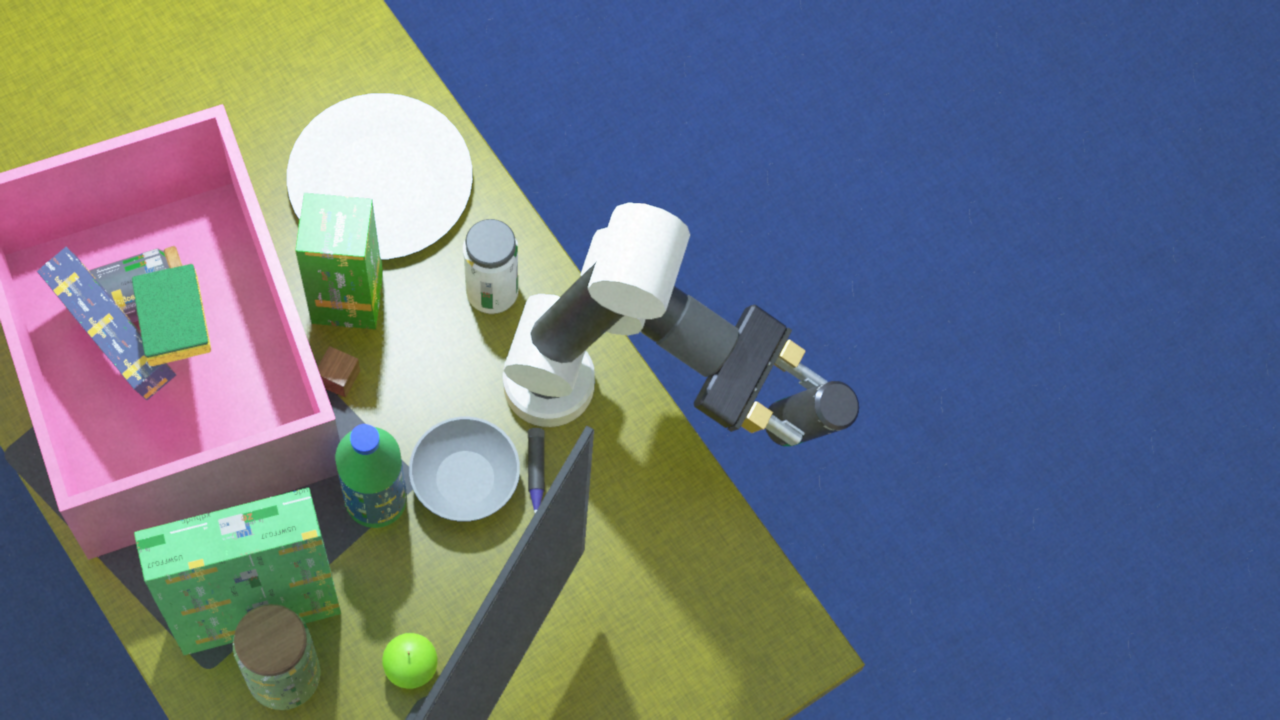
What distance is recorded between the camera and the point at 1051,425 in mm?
3363

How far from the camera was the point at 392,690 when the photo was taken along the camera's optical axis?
2.552 m

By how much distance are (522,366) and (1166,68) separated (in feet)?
4.855

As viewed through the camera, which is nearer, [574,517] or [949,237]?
[574,517]

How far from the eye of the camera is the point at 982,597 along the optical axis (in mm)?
3262

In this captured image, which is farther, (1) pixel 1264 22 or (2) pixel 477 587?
(1) pixel 1264 22

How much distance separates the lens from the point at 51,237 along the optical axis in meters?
2.723

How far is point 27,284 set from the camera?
2708mm

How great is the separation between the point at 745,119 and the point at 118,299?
1.200 m

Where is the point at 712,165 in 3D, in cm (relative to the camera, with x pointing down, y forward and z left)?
(-29.1, 349.5, -10.8)

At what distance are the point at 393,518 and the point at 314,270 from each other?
0.291m

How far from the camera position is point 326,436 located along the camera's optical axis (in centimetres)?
252.3

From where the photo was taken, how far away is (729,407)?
2.492 metres

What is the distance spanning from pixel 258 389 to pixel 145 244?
9.01 inches

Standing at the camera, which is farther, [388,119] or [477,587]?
[388,119]

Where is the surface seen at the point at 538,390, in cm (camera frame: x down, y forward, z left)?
(3.4, 259.4, 11.3)

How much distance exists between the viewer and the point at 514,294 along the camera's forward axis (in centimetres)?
270.5
